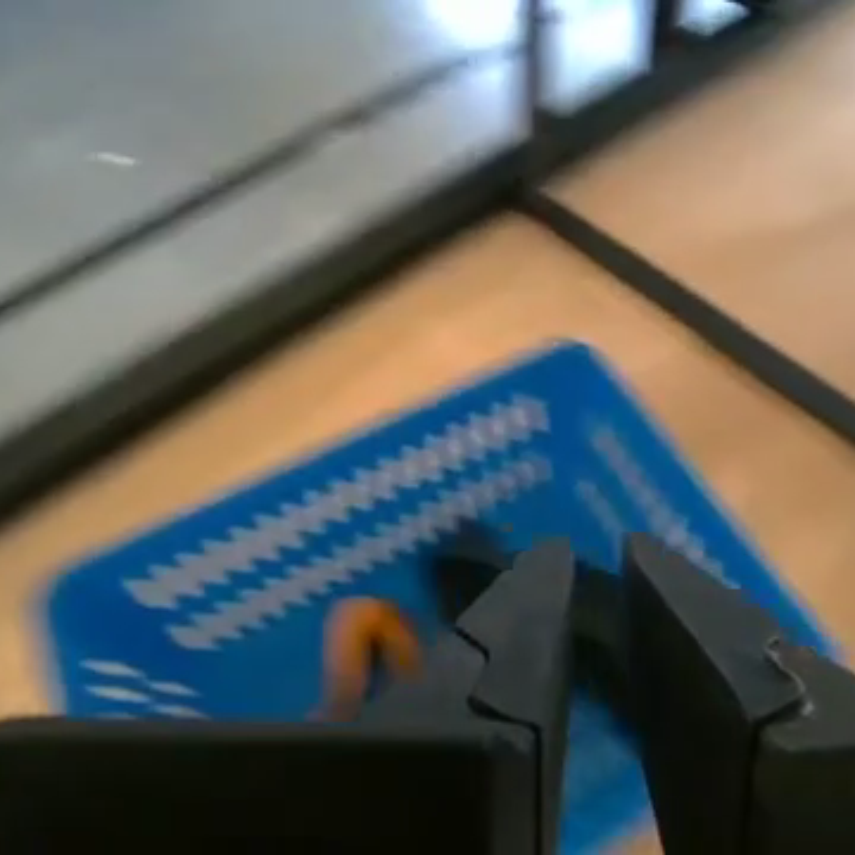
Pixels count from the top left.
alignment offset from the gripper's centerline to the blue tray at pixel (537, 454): 0.005 m left; 0.032 m down.
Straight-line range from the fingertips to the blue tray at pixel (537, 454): 0.130 m.
